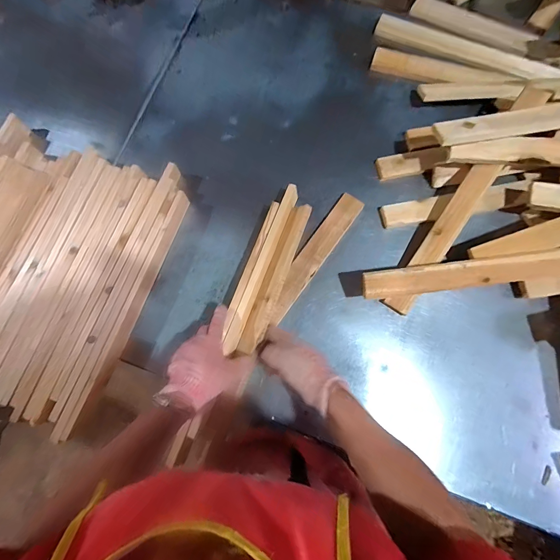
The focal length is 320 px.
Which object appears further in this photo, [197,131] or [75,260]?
[197,131]

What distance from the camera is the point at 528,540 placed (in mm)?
1255

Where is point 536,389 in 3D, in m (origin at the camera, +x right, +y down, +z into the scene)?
(0.476, 0.204, 0.611)

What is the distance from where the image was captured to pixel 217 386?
1.617 ft

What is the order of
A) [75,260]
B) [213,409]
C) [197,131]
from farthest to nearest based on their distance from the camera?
1. [197,131]
2. [75,260]
3. [213,409]

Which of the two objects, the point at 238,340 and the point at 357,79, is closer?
the point at 238,340

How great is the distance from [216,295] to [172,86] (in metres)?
0.536

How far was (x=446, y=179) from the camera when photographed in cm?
67.6

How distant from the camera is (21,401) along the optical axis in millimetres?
561

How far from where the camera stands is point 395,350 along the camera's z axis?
0.623 metres

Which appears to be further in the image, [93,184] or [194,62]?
[194,62]

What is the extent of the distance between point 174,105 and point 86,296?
499 mm

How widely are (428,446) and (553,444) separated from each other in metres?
0.219

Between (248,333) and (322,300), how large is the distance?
16.2 cm

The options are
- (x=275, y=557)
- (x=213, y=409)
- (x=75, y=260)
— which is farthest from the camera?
(x=75, y=260)

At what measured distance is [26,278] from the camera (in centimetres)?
61.5

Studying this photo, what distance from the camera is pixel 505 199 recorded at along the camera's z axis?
26.70 inches

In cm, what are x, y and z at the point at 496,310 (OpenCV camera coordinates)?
(42.5, 6.0, 64.2)

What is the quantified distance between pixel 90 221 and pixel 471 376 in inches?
31.95

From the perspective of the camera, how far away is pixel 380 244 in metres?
0.669

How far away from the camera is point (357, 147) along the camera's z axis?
2.373 ft

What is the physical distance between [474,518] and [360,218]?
4.278 feet

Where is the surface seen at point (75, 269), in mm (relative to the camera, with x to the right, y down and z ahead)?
(-407, -21, 611)
